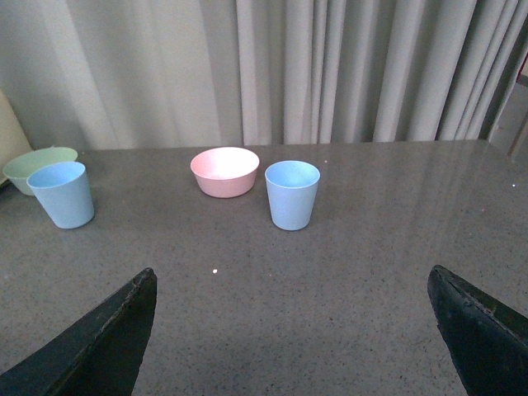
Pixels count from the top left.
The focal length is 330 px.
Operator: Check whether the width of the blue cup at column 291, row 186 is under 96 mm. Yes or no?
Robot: yes
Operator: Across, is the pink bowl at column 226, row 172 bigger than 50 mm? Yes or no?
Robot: yes
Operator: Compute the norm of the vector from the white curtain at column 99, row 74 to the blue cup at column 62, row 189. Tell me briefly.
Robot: approx 309 mm
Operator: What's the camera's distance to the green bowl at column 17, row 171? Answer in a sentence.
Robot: The depth is 606 mm.
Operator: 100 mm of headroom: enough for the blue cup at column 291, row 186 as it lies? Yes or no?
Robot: yes
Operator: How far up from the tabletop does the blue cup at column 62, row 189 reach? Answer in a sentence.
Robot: It stands 79 mm high.
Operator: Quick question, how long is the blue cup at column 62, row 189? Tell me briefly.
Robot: Estimated 103 mm.
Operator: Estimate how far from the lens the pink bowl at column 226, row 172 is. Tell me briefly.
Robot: 631 mm or so.
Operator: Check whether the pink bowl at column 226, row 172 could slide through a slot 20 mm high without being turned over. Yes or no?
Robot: no
